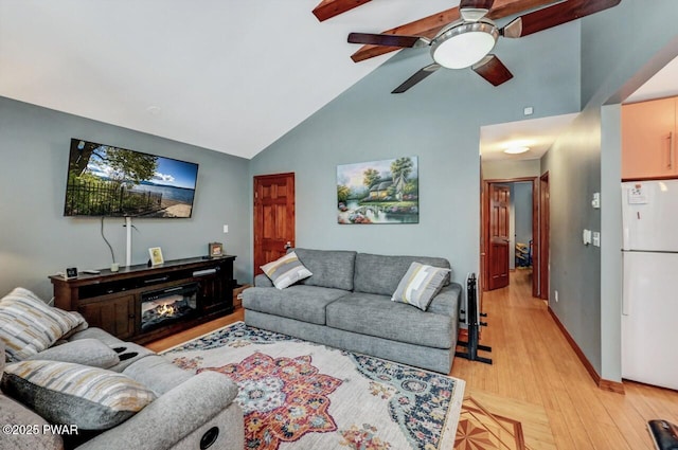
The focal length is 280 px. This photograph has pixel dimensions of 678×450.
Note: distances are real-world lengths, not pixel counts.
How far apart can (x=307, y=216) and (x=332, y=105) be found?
1632mm

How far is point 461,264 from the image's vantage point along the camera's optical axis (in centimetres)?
323

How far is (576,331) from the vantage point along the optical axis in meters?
2.78

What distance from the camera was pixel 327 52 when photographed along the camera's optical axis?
3285 mm

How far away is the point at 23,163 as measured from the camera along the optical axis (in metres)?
2.58

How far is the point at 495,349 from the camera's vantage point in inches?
112

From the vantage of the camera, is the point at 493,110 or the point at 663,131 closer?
the point at 663,131

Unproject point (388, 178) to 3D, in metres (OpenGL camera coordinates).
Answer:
(0.63, 0.59, -3.61)

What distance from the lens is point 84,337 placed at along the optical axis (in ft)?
6.65

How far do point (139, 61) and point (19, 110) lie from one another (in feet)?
3.79

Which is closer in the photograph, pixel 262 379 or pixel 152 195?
pixel 262 379

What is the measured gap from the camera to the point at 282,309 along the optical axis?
10.2ft

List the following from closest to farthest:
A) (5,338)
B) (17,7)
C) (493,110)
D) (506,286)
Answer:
1. (5,338)
2. (17,7)
3. (493,110)
4. (506,286)

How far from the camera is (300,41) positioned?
3.03 m

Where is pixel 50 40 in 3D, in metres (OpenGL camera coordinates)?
(-2.22, 1.42, -2.19)

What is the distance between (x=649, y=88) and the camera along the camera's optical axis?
212 centimetres

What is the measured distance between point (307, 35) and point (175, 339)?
357 centimetres

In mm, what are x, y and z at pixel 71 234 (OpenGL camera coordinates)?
(-2714, -97, -2887)

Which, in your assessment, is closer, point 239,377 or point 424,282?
point 239,377

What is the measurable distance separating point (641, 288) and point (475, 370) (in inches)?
55.3

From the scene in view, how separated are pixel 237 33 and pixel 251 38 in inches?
5.6

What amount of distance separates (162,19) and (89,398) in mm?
2700

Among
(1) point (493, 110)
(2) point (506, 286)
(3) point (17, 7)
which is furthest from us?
(2) point (506, 286)
